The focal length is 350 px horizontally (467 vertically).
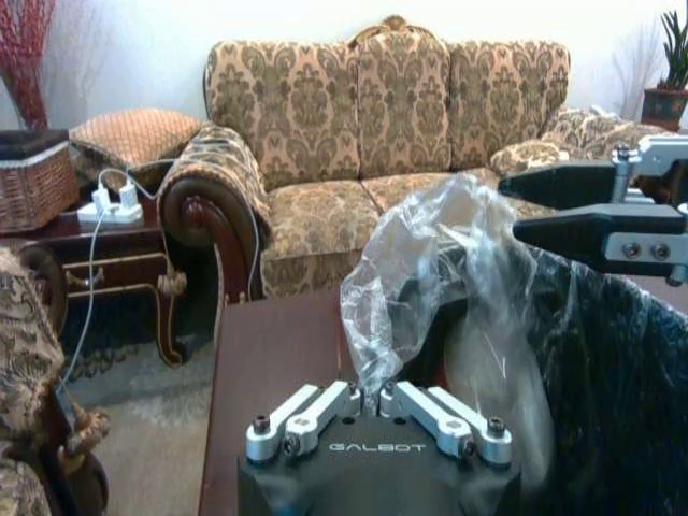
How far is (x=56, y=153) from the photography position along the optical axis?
1271 mm

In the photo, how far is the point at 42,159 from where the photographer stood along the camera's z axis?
47.38 inches

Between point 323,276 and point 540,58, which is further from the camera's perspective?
point 540,58

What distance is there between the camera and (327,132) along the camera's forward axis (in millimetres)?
1770

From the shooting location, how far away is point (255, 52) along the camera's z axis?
1640mm

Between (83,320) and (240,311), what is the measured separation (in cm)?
87.0

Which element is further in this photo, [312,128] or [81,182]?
[312,128]

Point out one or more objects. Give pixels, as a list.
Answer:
- clear liner bag (430, 270)

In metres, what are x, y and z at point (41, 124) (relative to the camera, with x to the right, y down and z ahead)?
(-1.452, -0.483, 1.640)

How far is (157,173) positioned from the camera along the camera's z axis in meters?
1.386

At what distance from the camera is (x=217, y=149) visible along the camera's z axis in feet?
4.506

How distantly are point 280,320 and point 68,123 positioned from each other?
5.604ft

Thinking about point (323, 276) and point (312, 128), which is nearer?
point (323, 276)

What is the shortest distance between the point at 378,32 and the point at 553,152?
1.025 meters

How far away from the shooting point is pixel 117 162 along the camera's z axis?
54.06 inches

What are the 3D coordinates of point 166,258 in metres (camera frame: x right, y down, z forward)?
(-0.671, -0.005, 1.278)

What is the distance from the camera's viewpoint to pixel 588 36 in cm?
231.0

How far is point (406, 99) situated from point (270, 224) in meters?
0.943
